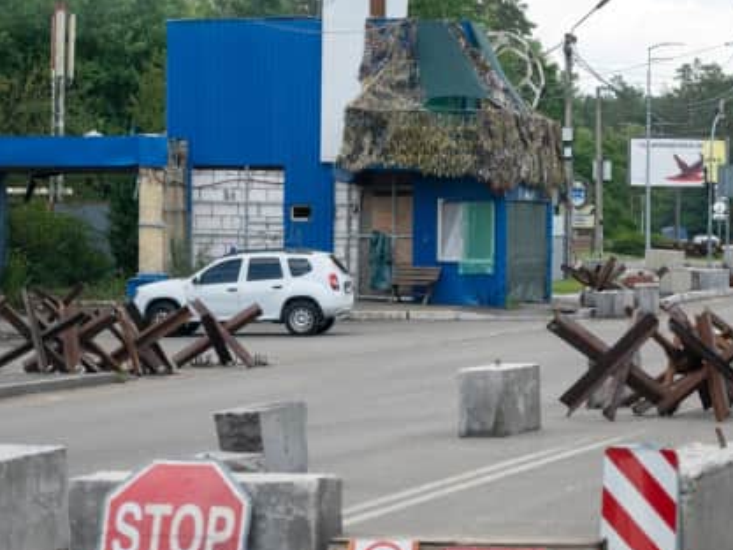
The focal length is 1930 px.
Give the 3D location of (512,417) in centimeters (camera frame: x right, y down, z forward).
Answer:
(137, 134, 1818)

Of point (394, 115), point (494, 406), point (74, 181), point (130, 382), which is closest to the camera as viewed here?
point (494, 406)

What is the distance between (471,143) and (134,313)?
727 inches

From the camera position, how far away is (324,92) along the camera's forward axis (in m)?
47.3

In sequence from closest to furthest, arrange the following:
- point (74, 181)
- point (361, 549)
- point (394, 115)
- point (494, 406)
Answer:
point (361, 549), point (494, 406), point (394, 115), point (74, 181)

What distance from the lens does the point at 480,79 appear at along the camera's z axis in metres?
46.9

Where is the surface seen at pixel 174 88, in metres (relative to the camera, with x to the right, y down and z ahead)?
(-4.72, -4.59, 47.91)

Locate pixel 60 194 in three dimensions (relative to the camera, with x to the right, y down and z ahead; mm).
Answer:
(-9478, -2505, 60413)

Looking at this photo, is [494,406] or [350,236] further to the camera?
[350,236]

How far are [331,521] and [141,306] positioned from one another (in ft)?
93.2

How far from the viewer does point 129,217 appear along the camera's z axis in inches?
2036

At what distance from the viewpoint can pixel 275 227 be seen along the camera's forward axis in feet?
156

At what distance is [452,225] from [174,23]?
844 cm

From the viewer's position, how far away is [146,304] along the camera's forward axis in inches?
1483

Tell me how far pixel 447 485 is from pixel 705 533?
474 centimetres

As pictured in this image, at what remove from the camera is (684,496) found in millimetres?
9407

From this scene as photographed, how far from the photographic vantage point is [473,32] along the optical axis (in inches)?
1890

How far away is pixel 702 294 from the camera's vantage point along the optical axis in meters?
53.6

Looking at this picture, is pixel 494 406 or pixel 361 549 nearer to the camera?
pixel 361 549

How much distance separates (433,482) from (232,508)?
208 inches

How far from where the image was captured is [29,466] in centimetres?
1121

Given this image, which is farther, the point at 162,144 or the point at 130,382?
the point at 162,144

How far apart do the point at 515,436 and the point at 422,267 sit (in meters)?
29.0
